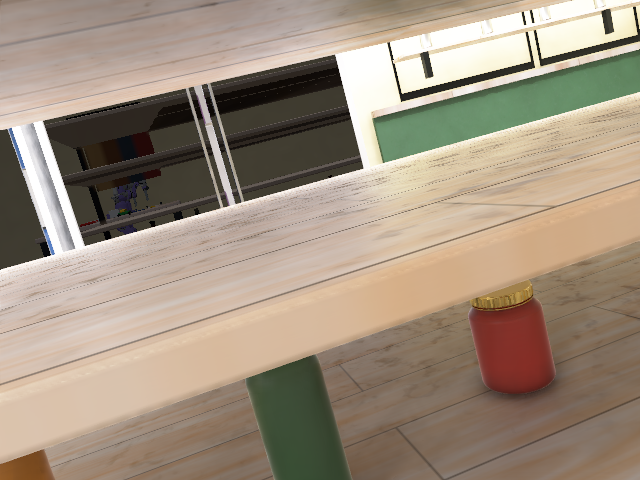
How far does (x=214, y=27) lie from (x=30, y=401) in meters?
0.778

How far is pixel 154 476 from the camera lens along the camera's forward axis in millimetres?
772

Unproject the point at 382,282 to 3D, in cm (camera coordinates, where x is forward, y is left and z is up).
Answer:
(24.1, -2.8, -1.9)

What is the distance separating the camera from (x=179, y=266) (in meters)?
0.442

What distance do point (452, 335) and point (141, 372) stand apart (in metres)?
0.847

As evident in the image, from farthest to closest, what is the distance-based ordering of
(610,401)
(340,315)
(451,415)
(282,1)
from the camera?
1. (282,1)
2. (451,415)
3. (610,401)
4. (340,315)

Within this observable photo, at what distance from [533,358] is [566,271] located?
538mm

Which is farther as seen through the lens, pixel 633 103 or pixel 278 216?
pixel 633 103

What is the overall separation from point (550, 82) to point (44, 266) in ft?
14.780

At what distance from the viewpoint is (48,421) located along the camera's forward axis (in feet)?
0.694

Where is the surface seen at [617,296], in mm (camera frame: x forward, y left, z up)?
(969, -536, -102)

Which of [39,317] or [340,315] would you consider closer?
[340,315]

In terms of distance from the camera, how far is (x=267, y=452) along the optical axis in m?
0.552

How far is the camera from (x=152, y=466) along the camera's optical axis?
2.635ft

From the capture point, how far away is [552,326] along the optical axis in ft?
3.007

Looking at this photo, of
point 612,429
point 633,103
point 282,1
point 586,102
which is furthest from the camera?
point 586,102

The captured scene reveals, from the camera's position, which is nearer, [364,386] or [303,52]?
[364,386]

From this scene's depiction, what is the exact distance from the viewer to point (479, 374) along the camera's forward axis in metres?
0.816

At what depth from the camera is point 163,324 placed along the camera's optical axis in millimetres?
250

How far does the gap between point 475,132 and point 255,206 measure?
3.702 meters

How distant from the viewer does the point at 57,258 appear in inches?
41.79

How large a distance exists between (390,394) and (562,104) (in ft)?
14.429

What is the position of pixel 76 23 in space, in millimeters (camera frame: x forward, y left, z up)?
(692, 314, 279)
